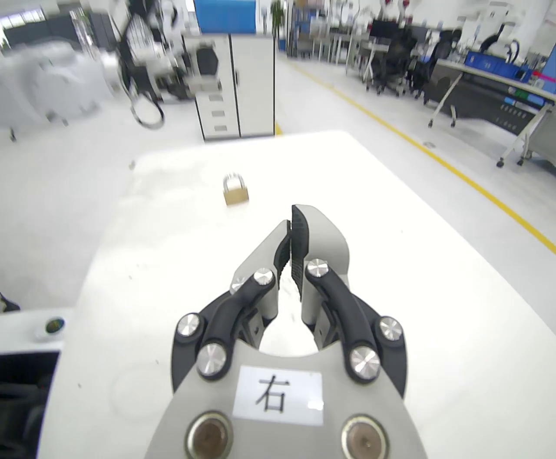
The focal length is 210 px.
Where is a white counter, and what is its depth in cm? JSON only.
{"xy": [391, 282], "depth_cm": 28.2}
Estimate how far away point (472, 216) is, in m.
1.51
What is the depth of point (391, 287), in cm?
27.8
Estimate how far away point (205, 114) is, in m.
2.01
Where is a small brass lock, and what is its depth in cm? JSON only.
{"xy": [235, 190], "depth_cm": 38.9}
